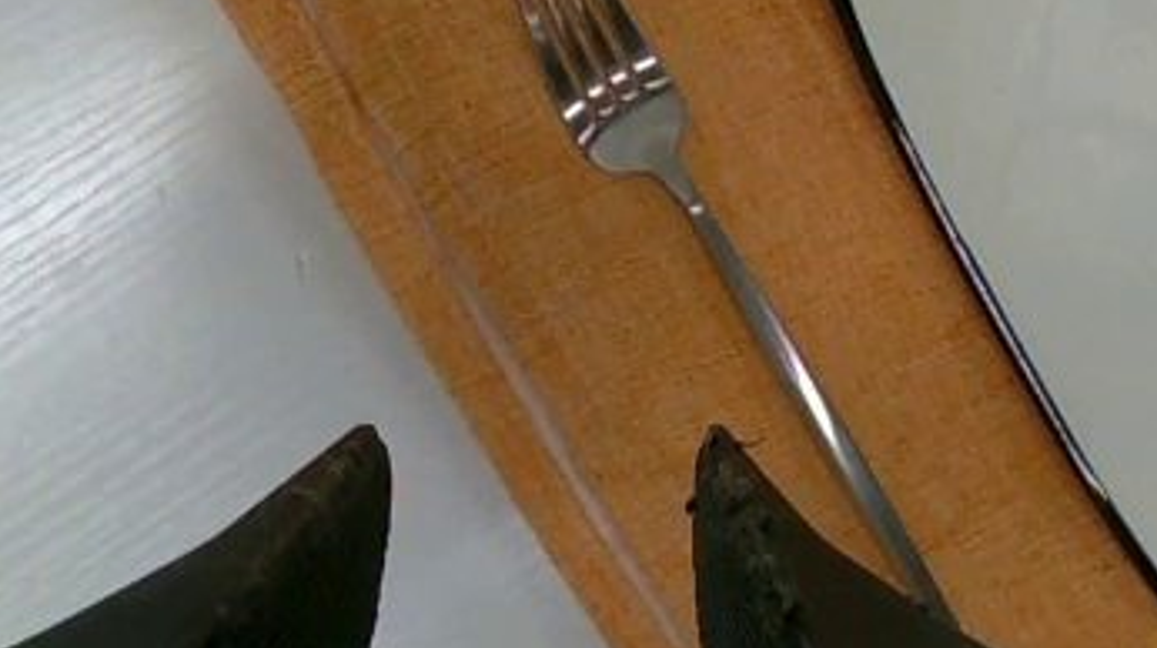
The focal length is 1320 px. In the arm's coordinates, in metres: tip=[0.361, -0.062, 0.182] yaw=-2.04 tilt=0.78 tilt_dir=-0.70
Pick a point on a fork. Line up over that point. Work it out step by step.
Fork: pixel (610, 88)
Where the gripper would land: (411, 288)
Offset right in the picture ≈ 0.048 m
Offset up in the picture ≈ 0.045 m
Picture right, in the arm's axes = (cos(yaw), sin(yaw)) = (cos(-2.04), sin(-2.04)) = (-0.452, -0.892)
Picture up, in the arm's axes = (-sin(yaw), cos(yaw)) = (0.892, -0.452)
Move = offset right * picture right + offset up * picture up = 0.048 * (-0.452, -0.892) + 0.045 * (0.892, -0.452) = (0.018, -0.063) m
Goal = tip + move = (0.361, -0.062) + (0.018, -0.063) = (0.379, -0.125) m
Length of the move = sqrt(0.018^2 + (-0.063)^2) = 0.066 m
Lined up before moving (within 0.02 m)? 0.066 >= 0.02, so no
